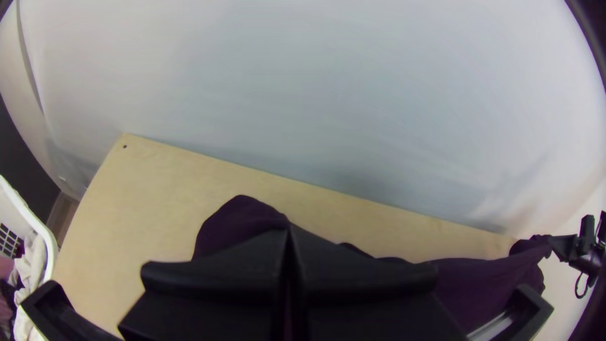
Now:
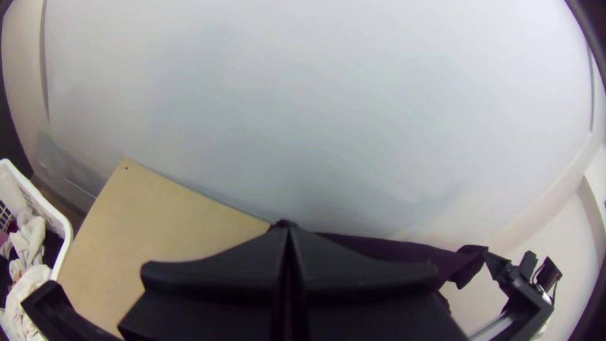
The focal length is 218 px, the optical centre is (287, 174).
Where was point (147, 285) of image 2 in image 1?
on the gripper
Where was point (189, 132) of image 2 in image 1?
[203, 46]
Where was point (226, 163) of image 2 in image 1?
[280, 94]
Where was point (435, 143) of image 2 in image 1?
out of view
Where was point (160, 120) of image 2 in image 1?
[151, 44]
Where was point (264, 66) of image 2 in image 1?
out of view
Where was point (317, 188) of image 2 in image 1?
[438, 124]
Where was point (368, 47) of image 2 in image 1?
out of view
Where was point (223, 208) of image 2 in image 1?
[285, 181]
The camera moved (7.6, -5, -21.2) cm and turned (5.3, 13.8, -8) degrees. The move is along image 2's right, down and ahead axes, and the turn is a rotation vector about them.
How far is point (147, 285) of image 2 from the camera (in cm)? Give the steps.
In image 1: it moves with the camera, so can't triangulate
Depth by eye: about 3.7 cm
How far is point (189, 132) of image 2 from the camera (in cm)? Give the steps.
In image 1: (203, 46)
Lens distortion: too large to triangulate
Depth by eye: about 38.8 cm
